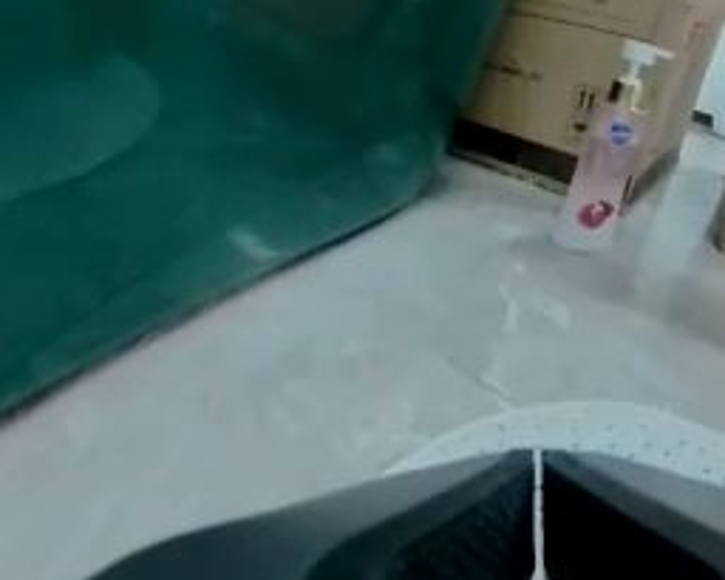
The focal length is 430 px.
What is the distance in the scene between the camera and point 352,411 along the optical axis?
279 mm

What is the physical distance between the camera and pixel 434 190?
0.577 metres

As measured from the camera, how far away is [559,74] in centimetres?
53.7

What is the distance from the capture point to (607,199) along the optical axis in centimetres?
40.9

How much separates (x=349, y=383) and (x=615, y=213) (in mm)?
349

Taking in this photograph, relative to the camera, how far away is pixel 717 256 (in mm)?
451

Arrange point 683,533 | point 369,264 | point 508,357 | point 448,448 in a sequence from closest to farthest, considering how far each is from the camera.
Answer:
point 683,533, point 448,448, point 508,357, point 369,264

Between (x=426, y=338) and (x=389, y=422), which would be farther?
(x=426, y=338)

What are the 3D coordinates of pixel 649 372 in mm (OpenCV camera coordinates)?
(222, 74, 288)

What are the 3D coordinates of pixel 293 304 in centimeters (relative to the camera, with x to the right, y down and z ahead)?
(-5.6, 1.1, 36.8)

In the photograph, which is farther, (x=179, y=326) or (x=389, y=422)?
(x=179, y=326)

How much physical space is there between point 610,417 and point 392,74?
325 millimetres

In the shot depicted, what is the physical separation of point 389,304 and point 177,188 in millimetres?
183

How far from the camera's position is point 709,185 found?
755 millimetres

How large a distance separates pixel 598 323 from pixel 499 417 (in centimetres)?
15.6

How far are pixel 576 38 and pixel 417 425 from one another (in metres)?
0.563

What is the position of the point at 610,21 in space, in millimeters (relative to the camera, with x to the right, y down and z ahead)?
(310, -376, 446)

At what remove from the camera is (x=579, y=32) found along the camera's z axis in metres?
0.486

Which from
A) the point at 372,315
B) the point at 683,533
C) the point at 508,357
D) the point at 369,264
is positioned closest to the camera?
the point at 683,533

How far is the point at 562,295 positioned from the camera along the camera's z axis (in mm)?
378

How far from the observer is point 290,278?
39.5 cm

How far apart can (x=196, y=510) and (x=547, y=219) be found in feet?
1.607
